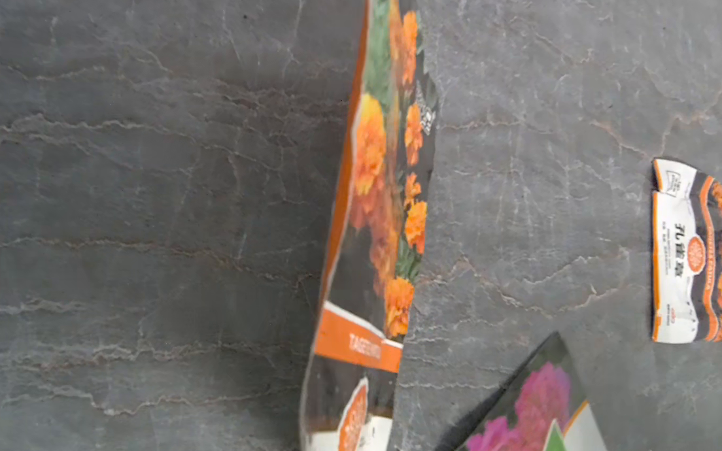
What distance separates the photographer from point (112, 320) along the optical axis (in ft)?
0.422

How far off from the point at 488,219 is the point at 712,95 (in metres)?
0.272

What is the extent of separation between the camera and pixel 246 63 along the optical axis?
15.9 centimetres

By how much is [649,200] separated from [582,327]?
0.356ft

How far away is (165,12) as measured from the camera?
14.3 cm

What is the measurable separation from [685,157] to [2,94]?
0.407 metres

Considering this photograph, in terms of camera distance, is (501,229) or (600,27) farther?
(600,27)

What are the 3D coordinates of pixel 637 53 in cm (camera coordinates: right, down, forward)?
(18.0, -10.7, 31.9)

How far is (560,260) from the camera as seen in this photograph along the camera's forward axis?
0.257 m

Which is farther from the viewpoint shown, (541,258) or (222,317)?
(541,258)

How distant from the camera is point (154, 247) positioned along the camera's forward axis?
13.7 cm

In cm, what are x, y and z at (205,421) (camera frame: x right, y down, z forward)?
(-5.3, 6.1, 14.1)

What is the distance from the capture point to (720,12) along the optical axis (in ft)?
1.299

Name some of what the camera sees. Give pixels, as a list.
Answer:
- orange-flower seed packet (382, 182)

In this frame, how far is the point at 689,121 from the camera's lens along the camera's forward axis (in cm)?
35.5

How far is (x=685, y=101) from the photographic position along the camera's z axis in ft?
1.159

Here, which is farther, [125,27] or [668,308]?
[668,308]

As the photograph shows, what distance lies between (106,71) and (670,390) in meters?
0.367
